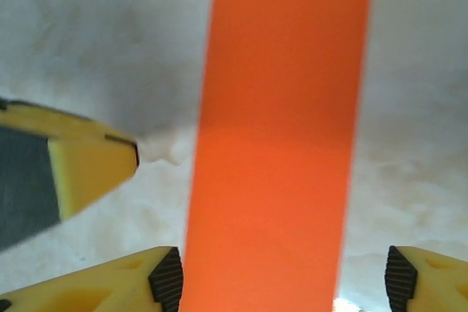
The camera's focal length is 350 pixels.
What planar nudge makes the fingers point straight at the orange sheet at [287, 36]?

Move the gripper 0.2 centimeters to the right and 3.8 centimeters up.

Along the gripper's pointing direction, how far is the fingertip plane from the orange sheet?

11.7 centimeters forward.

